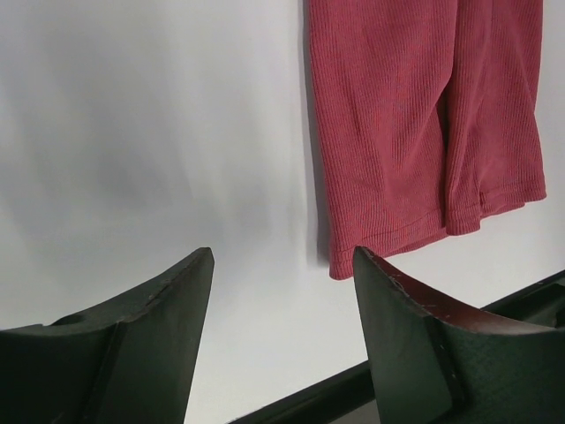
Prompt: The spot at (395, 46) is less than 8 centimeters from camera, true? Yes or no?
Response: no

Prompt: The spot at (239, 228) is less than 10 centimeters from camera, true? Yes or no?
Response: no

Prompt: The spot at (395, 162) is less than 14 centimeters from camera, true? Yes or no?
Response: no

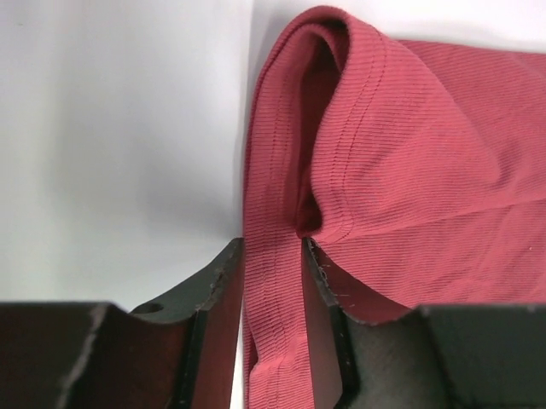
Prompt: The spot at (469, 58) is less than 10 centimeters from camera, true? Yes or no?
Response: no

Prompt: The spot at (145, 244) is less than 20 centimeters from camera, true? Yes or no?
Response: yes

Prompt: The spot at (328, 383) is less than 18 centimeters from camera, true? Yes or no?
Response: yes

